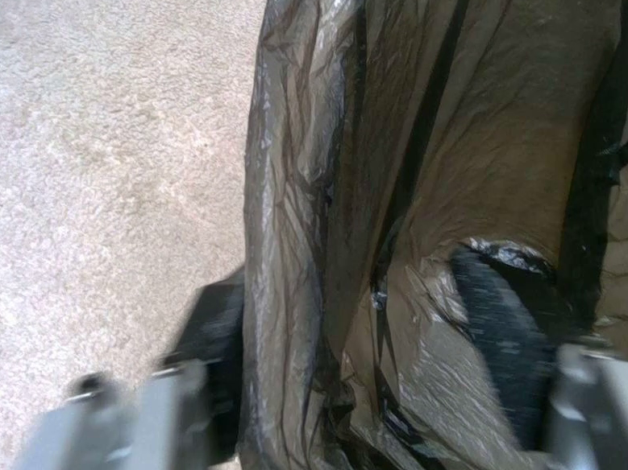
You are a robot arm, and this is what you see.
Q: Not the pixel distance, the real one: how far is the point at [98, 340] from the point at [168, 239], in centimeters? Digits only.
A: 8.3
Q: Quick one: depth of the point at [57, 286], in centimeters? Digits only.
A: 33.7
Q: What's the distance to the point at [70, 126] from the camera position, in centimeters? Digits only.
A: 38.6
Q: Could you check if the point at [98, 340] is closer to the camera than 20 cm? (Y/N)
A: N
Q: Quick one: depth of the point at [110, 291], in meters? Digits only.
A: 0.339
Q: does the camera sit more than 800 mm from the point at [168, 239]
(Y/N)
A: N
